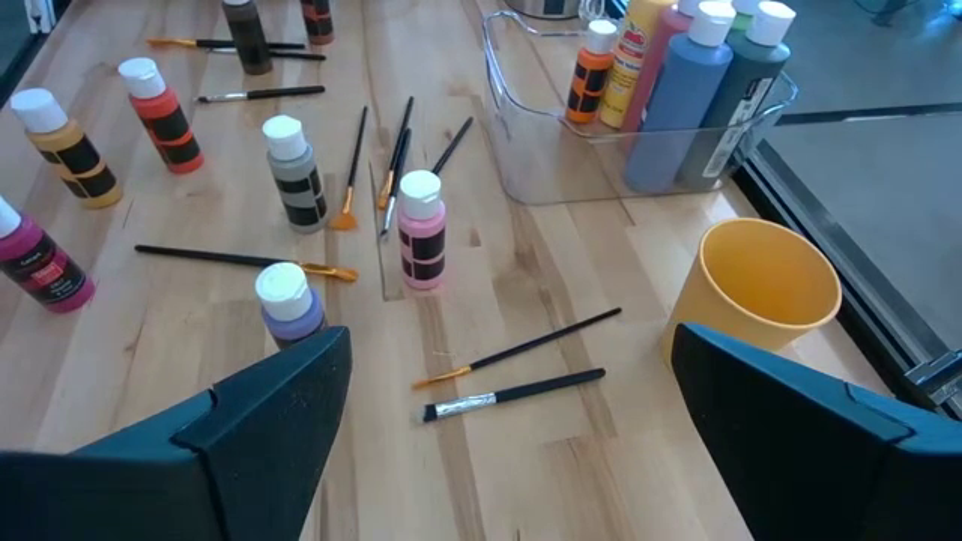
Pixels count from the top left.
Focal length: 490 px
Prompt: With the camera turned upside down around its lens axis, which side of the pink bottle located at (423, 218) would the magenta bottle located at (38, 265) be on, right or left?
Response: right

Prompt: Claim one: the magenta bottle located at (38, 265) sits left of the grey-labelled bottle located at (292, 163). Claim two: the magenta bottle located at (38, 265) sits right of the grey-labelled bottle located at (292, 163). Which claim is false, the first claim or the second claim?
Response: the second claim

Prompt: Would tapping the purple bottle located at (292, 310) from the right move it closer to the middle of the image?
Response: no

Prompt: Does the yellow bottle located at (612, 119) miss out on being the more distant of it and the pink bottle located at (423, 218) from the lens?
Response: no

